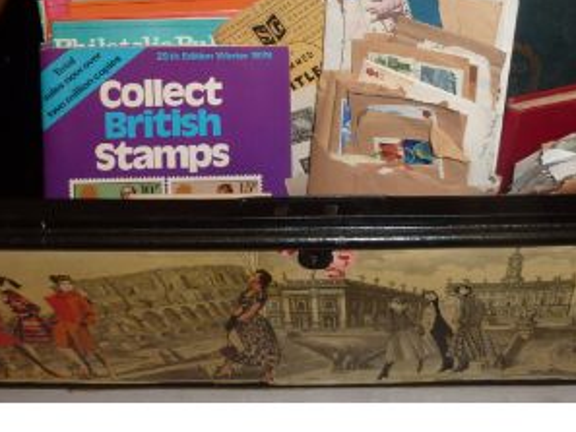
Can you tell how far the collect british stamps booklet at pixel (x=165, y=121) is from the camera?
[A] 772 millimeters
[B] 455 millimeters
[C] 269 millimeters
[A]

